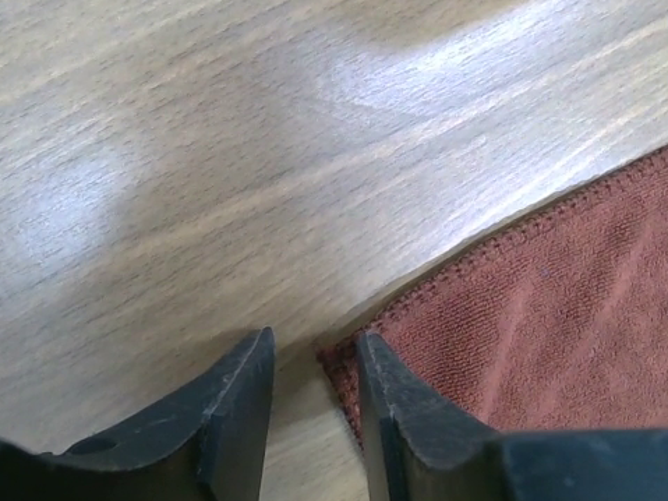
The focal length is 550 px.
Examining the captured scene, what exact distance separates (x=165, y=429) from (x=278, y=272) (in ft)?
0.238

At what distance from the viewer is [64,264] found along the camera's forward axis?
135mm

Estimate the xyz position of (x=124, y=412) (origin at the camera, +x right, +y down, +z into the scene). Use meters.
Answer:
(-0.056, 0.044, 0.144)

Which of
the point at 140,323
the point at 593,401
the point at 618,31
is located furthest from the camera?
the point at 593,401

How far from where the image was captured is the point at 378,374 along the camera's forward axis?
4.17 inches

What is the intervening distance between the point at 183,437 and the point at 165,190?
7.8 centimetres

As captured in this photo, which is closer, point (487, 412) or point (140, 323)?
point (140, 323)

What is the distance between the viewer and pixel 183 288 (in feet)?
0.470

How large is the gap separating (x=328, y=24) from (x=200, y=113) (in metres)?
0.040

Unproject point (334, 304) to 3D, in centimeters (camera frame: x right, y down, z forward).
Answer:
(0.0, 1.6, 15.4)

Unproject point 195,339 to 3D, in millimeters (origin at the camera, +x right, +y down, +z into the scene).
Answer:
(-37, 24, 146)

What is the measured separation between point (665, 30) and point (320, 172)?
0.115 meters

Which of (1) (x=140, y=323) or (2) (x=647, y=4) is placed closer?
(1) (x=140, y=323)

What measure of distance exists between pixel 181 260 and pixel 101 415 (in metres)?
0.047

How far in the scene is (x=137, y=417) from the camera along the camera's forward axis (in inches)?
3.41

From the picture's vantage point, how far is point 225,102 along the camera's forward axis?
13.8 centimetres

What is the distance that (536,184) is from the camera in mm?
165

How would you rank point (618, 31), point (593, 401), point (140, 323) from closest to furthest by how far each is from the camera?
point (140, 323)
point (618, 31)
point (593, 401)

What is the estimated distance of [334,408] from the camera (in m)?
0.160

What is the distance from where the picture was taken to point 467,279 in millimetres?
163

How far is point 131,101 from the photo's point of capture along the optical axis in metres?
0.133

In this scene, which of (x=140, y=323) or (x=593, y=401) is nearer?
(x=140, y=323)

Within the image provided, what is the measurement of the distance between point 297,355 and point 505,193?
77 millimetres
